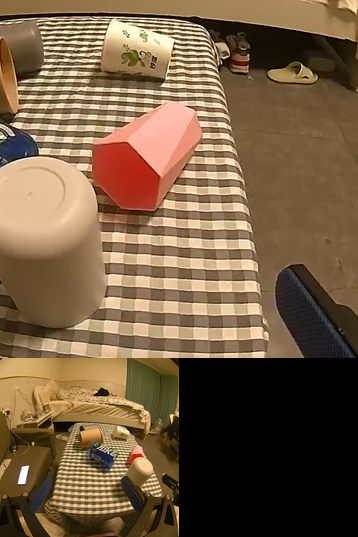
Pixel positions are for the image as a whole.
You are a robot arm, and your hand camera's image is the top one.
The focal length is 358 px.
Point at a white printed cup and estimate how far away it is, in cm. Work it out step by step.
Position in the image: (138, 50)
Endpoints: (103, 44), (171, 57)
Span in the image = √((171 − 103)² + (57 − 44)²) = 69 px
True span ≈ 8.0 cm
Distance = focal length × true span ÷ span in the image = 358 × 8.0 ÷ 69 = 41.5 cm
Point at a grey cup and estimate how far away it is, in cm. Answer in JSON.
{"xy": [23, 47], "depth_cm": 41.2}
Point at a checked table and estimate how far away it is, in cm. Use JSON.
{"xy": [176, 327], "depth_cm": 21.7}
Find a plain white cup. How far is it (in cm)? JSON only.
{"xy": [43, 241], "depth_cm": 15.9}
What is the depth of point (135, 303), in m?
0.23
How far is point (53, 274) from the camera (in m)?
0.17
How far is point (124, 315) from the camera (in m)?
0.23
